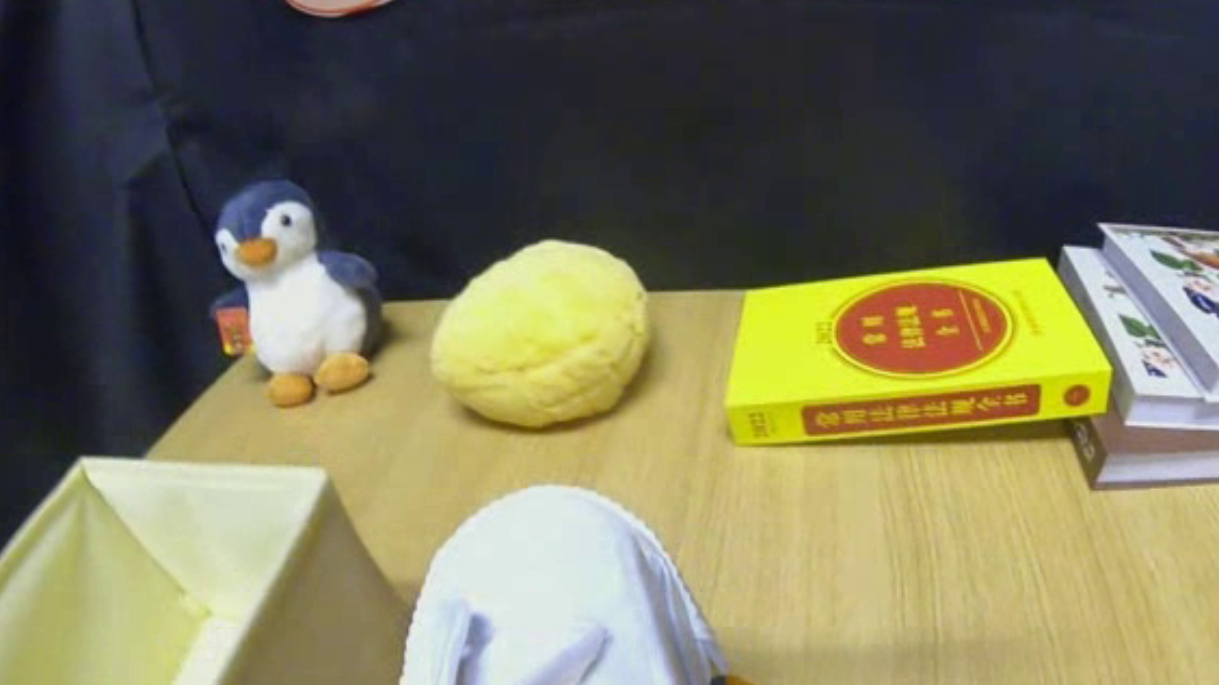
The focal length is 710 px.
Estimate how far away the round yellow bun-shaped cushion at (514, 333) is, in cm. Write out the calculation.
Physical size ≈ 15.9 cm
Opposite edges: (435, 333), (647, 333)
Apparent size = 647 − 435 = 212 px
Depth = focal length × physical size / apparent size = 710 × 15.9 / 212 = 53.2 cm
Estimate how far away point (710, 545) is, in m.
0.422
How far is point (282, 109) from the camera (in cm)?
76.4
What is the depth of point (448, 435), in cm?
54.6
